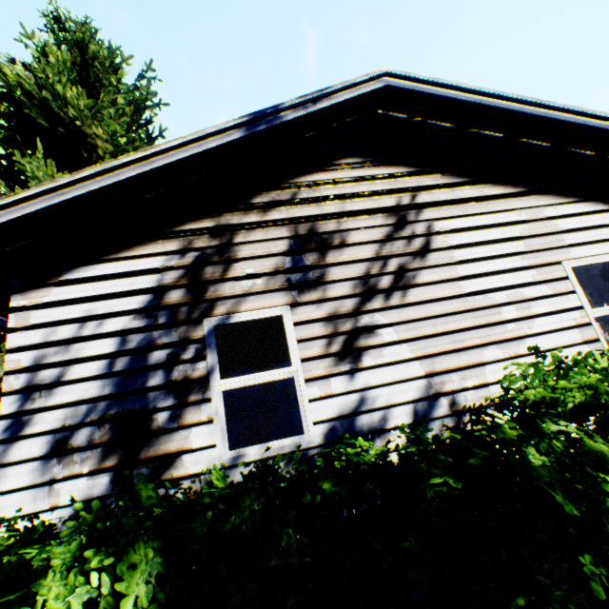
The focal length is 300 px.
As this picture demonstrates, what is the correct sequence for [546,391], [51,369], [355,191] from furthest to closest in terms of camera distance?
[355,191], [51,369], [546,391]

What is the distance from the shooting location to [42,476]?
2.97m

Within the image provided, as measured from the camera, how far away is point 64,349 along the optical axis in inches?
132

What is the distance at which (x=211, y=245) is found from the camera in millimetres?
3939

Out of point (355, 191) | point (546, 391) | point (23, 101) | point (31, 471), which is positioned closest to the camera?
point (546, 391)

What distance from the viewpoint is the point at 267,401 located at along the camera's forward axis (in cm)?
1287

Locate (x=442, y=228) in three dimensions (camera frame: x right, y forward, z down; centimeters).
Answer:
(199, 438, -109)

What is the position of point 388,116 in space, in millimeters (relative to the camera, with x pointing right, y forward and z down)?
(1382, 4996, -3084)

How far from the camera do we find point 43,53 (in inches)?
442

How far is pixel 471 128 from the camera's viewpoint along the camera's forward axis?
508 cm

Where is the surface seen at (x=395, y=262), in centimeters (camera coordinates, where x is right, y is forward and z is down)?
(123, 413, -57)

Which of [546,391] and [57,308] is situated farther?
[57,308]

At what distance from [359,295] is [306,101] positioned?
108 inches

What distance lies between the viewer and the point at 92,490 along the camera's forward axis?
2975mm

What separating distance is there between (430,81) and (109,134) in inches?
431

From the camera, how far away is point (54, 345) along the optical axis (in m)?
3.36

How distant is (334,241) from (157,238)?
7.55ft

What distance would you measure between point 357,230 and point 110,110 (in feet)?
44.7

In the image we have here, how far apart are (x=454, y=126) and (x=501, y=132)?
31.3 inches

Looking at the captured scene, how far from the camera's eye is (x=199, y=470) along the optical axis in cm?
312

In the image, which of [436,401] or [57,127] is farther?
[57,127]

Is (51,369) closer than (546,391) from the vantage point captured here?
No

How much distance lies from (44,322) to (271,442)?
9.49 ft
